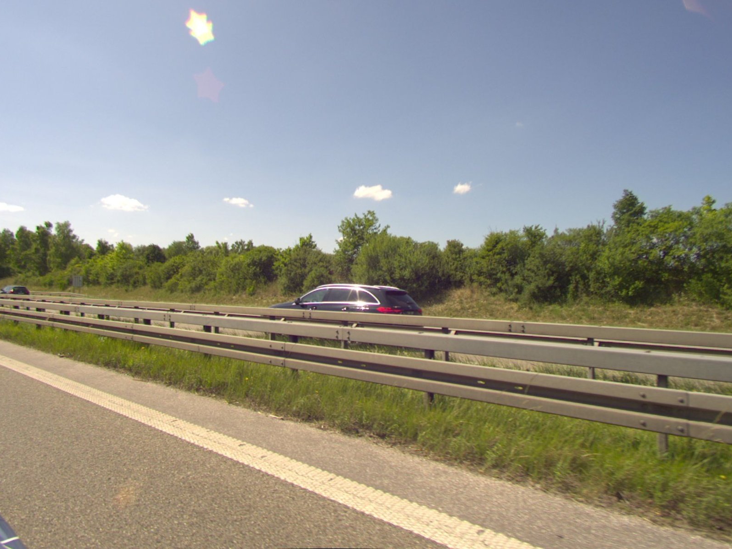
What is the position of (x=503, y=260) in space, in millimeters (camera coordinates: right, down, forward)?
(9759, -1003, 33369)

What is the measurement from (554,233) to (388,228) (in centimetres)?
1479

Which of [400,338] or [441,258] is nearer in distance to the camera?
[400,338]

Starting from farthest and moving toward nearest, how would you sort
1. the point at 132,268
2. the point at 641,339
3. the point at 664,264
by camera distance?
the point at 132,268 → the point at 664,264 → the point at 641,339

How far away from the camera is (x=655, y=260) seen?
27.4 meters

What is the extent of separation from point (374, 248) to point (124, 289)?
4794 centimetres

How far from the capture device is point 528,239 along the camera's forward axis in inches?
1331

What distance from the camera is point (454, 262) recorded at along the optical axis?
36.5 meters

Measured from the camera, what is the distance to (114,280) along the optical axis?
7056 centimetres

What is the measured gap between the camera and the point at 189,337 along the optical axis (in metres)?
10.8

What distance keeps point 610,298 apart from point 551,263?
4.11 m

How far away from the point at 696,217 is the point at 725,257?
125 inches

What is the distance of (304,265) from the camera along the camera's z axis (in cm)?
4567

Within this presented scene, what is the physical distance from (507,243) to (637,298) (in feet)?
28.8

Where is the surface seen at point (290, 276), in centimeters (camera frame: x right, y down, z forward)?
(-747, 14, 4456)

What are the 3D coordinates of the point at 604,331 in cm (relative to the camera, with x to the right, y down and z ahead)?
(288, 67, 579)

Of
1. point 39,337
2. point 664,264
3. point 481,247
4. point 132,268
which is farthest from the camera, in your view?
point 132,268

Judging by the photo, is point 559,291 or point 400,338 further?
point 559,291

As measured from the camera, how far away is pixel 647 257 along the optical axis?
29.8 meters

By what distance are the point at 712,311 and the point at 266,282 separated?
37.7m

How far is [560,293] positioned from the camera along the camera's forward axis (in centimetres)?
2982

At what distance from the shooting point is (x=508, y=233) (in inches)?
1359

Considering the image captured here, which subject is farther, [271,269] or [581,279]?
[271,269]
